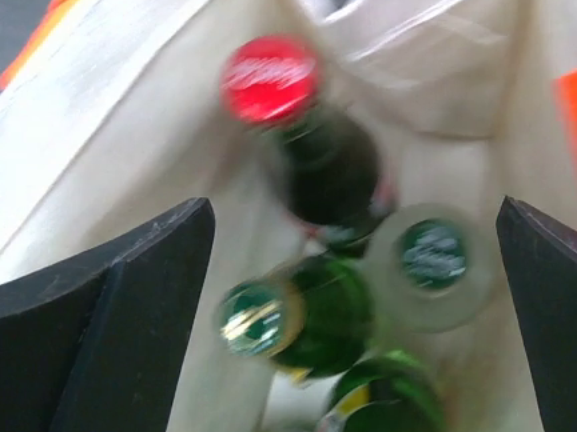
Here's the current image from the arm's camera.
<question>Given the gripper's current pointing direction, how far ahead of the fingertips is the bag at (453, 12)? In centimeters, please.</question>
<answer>Around 5.6 centimeters.</answer>
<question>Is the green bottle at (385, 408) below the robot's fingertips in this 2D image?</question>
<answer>Yes.</answer>
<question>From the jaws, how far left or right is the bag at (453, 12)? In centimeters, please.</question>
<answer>Right by 3.1 centimeters.</answer>
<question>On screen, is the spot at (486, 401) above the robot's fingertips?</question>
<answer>No.</answer>
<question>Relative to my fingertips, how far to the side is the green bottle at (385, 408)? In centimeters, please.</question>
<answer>Right by 1.3 centimeters.</answer>
